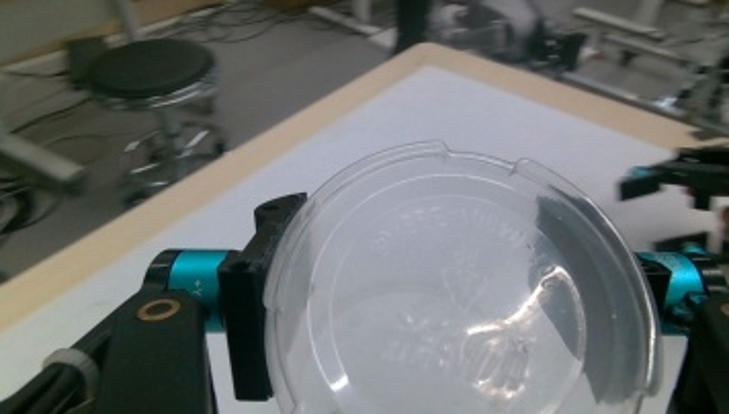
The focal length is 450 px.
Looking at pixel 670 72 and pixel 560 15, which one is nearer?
pixel 670 72

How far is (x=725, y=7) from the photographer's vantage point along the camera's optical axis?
2.74 metres

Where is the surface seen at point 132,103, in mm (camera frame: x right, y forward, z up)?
(-551, 1087, 245)

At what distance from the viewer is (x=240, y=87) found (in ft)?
6.54

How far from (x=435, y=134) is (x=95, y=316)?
1.334ft

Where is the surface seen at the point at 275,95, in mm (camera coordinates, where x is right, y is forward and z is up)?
(-381, 1951, 479)

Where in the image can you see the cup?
(461,316)

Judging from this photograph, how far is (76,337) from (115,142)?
5.122ft

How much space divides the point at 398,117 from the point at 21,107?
1.89 m

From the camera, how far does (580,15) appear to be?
257.4 cm

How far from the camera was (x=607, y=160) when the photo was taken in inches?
20.61

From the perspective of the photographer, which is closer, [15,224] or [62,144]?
[15,224]

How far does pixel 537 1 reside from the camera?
8.964 ft

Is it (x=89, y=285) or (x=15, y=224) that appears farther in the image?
(x=15, y=224)

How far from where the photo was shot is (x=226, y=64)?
2160mm

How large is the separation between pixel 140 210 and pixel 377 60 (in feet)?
6.25

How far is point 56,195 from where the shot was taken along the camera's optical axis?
147.8cm

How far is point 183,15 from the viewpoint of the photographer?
2.60m
